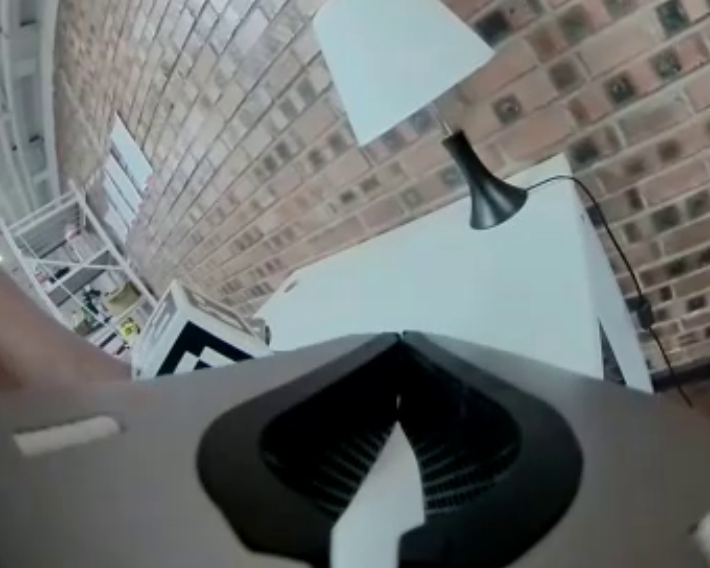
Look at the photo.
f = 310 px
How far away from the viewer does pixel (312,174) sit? It's 27.7 inches away.
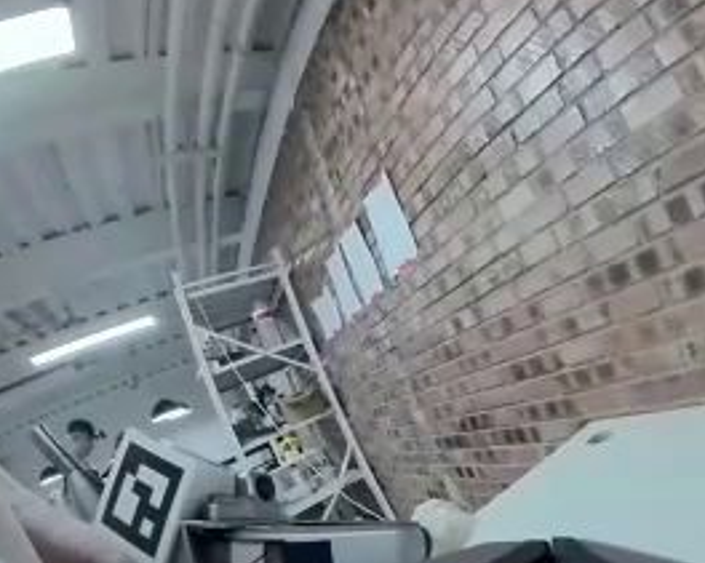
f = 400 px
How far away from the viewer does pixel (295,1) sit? It's 81.6 inches away.
